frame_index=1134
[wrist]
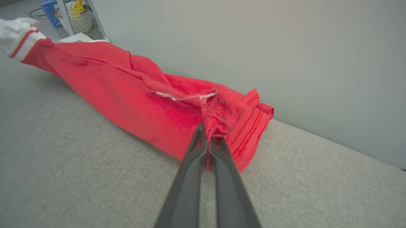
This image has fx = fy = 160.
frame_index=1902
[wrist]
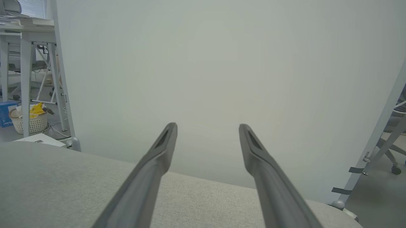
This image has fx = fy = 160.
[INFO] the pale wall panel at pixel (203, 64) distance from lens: 522 mm
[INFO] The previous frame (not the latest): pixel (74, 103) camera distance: 244 mm
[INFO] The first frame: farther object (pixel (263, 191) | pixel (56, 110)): pixel (56, 110)
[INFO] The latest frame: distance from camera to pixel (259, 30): 457 mm
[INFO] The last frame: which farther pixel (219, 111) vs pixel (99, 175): pixel (219, 111)
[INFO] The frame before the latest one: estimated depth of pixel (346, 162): 213 mm
